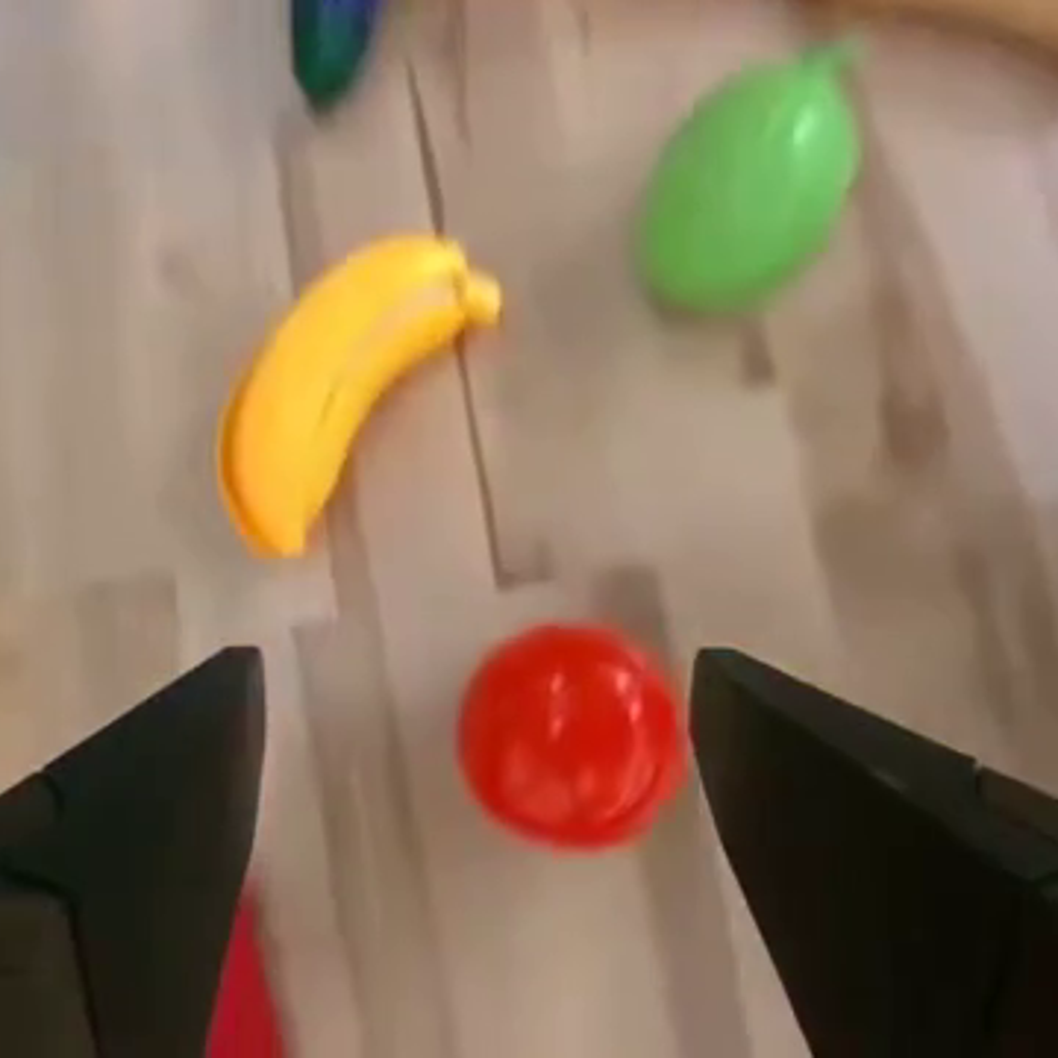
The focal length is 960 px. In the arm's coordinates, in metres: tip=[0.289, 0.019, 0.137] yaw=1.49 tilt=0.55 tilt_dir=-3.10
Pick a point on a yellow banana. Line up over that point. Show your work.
Yellow banana: at (401, 295)
Where the gripper would land: (496, 700)
Offset right in the picture ≈ -0.022 m
Offset up in the picture ≈ 0.103 m
Picture right, in the arm's axes = (cos(yaw), sin(yaw)) = (cos(1.49), sin(1.49)) = (0.081, 0.997)
Picture up, in the arm's axes = (-sin(yaw), cos(yaw)) = (-0.997, 0.081)
Move = offset right × picture right + offset up × picture up = -0.022 × (0.081, 0.997) + 0.103 × (-0.997, 0.081) = (-0.104, -0.014) m
Target = tip + move = (0.289, 0.019) + (-0.104, -0.014) = (0.185, 0.005) m
Length of the move = √((-0.104)² + (-0.014)²) = 0.105 m
Lined up before the move (within 0.02 m)? 0.105 ≥ 0.02, so no
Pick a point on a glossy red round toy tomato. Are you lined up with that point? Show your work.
Glossy red round toy tomato: at (571, 753)
Where the gripper would land: (496, 700)
Offset right in the picture ≈ 0.018 m
Offset up in the picture ≈ -0.013 m
Picture right, in the arm's axes = (cos(yaw), sin(yaw)) = (cos(1.49), sin(1.49)) = (0.081, 0.997)
Picture up, in the arm's axes = (-sin(yaw), cos(yaw)) = (-0.997, 0.081)
Move = offset right × picture right + offset up × picture up = 0.018 × (0.081, 0.997) + (-0.013) × (-0.997, 0.081) = (0.014, 0.017) m
Target = tip + move = (0.289, 0.019) + (0.014, 0.017) = (0.303, 0.036) m
Length of the move = √(0.014² + 0.017²) = 0.022 m
Lined up (within 0.02 m)? 0.022 ≥ 0.02, so no
